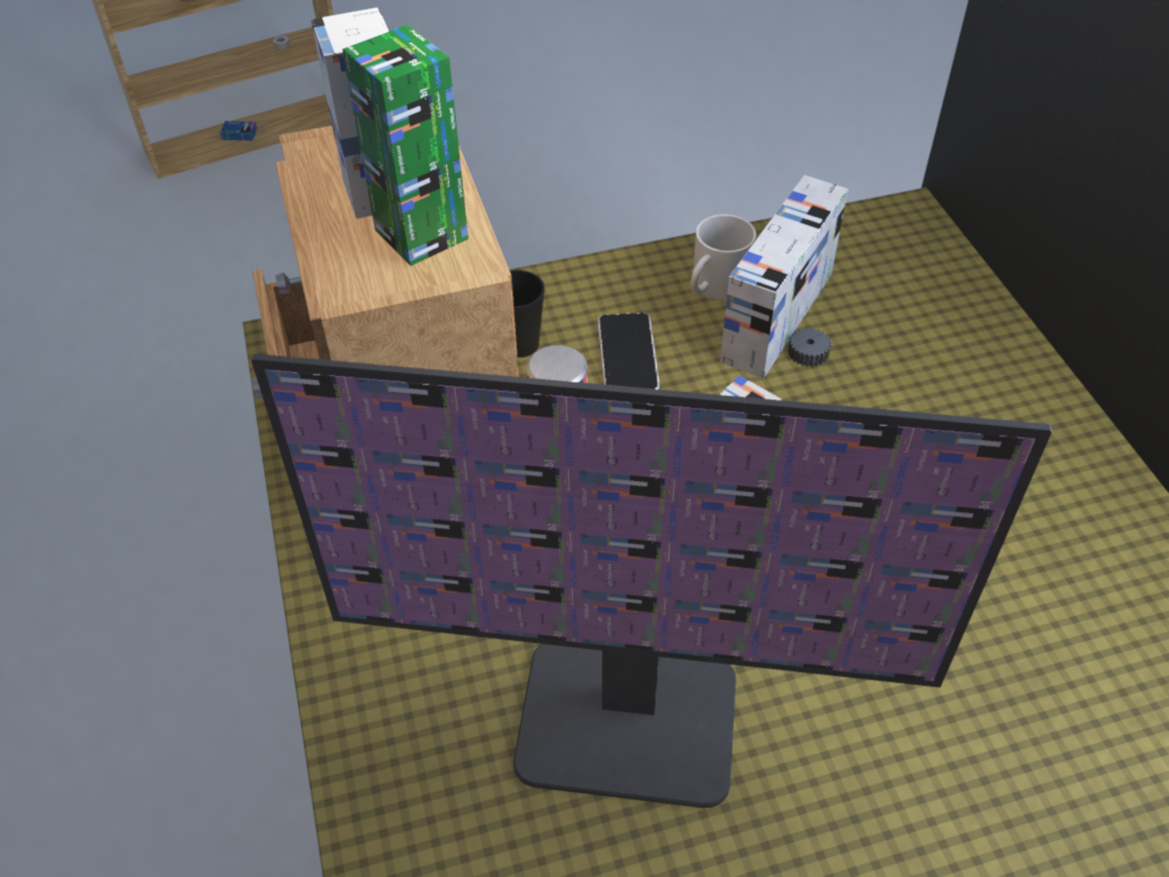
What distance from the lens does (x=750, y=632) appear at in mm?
1065

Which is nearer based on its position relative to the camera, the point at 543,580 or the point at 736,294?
the point at 543,580

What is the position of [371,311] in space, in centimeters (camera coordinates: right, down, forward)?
(-21.5, -12.8, 118.8)

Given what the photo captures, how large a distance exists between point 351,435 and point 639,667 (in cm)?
40.2

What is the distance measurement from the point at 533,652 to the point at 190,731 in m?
1.128

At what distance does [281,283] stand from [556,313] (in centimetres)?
44.1

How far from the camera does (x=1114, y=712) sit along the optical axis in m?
1.233

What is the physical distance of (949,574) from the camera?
3.153 feet

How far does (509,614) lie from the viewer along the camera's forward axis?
109.6cm

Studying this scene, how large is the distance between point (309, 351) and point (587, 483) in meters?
0.754

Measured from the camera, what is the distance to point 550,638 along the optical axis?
111.8cm

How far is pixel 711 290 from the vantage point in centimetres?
165.3

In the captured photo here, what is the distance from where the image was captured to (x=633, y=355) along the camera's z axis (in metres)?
1.577

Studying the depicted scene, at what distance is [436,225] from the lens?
1216 mm

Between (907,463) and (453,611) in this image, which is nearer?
(907,463)

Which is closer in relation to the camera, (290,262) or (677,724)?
(677,724)

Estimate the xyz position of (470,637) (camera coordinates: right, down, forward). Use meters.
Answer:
(-0.127, 0.220, 1.301)
